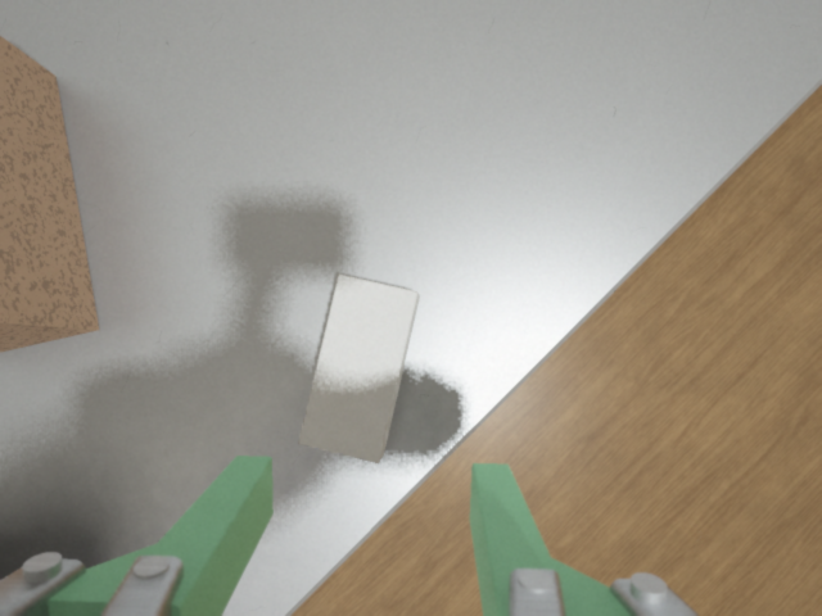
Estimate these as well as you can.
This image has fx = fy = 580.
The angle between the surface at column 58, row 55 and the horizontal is 0 degrees.
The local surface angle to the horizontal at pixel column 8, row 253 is 90 degrees.
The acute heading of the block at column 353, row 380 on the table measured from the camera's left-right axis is 77 degrees.
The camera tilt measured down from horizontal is 84 degrees.
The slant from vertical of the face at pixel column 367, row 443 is 90 degrees.
